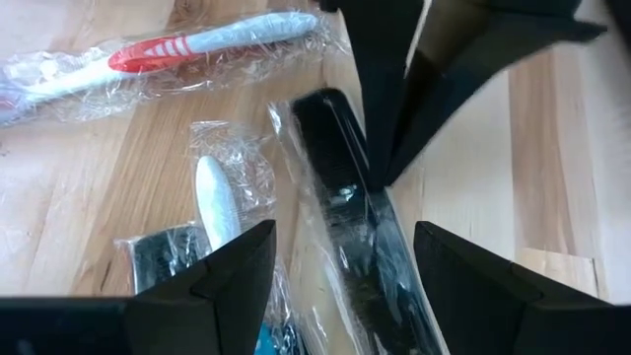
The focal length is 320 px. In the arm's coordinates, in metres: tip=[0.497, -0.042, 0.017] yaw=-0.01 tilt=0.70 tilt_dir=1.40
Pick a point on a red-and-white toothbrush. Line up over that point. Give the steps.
Red-and-white toothbrush: at (187, 46)
Where the gripper would land: (334, 241)
Error right in the picture: about -0.065 m
Error up in the picture: about 0.080 m
Picture right, in the arm's axes = (cos(yaw), sin(yaw)) = (cos(-0.01), sin(-0.01)) = (1.000, -0.010)
Picture up, in the arm's axes = (-sin(yaw), cos(yaw)) = (0.010, 1.000)
Move = error right * picture right + error up * picture up = -0.065 * (1.000, -0.010) + 0.080 * (0.010, 1.000) = (-0.064, 0.081) m
Goal = tip + move = (0.497, -0.042) + (-0.064, 0.081) = (0.433, 0.039) m
Distance to move = sqrt((-0.064)^2 + 0.081^2) = 0.103 m
Lined up before moving (within 0.02 m)? 0.103 >= 0.02, so no
